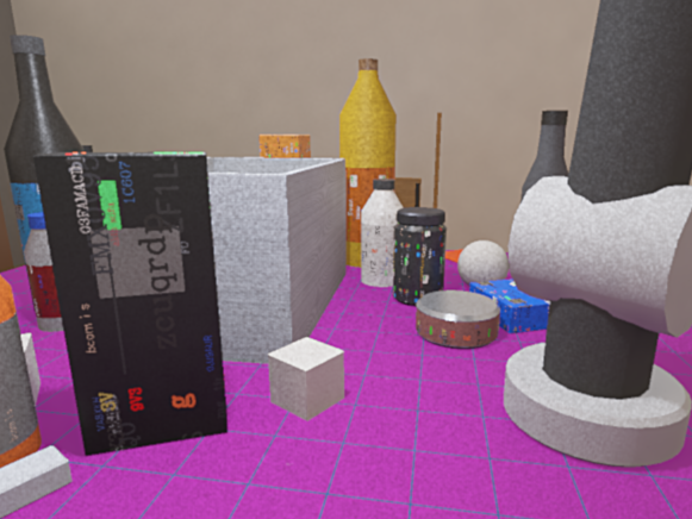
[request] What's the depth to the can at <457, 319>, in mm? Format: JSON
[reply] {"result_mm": 449}
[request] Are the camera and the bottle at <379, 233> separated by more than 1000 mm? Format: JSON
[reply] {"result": false}
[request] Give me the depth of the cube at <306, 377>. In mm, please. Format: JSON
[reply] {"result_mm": 336}
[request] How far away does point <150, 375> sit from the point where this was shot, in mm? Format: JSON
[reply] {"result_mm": 307}
